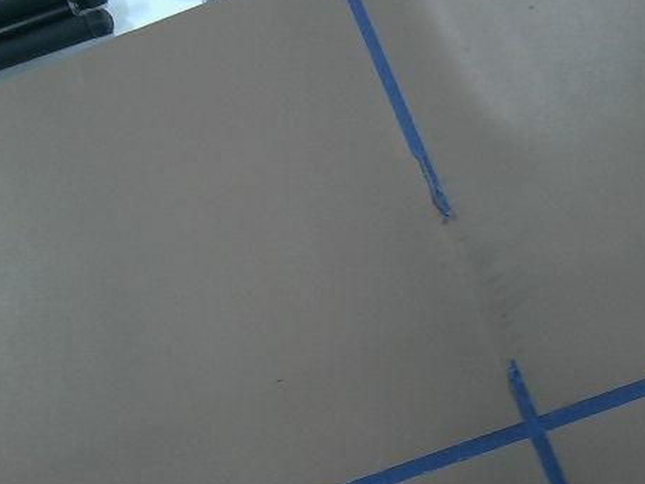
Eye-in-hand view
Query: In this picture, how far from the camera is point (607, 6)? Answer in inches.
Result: About 19.3 inches from the camera.
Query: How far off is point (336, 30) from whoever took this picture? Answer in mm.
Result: Point (336, 30) sits about 529 millimeters away.
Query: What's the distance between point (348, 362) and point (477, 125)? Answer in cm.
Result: Close to 19.3 centimeters.
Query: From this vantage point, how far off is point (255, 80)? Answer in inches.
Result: Roughly 20.7 inches from the viewpoint.
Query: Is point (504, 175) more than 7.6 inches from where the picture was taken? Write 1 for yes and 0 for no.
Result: 1
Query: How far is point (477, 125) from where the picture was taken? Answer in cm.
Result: The camera is 47.7 centimeters from point (477, 125).
